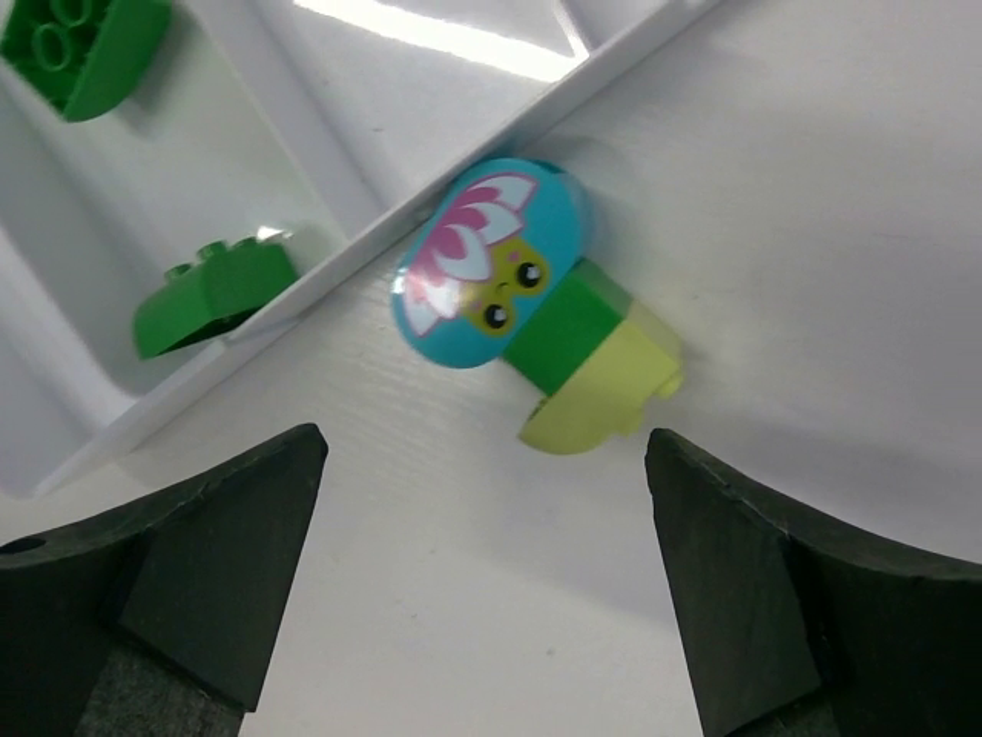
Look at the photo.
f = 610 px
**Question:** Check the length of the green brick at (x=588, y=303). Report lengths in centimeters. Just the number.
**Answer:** 3.8

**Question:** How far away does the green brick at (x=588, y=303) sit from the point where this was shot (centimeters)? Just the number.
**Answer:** 16.2

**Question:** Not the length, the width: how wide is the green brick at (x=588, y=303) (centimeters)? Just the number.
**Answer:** 1.8

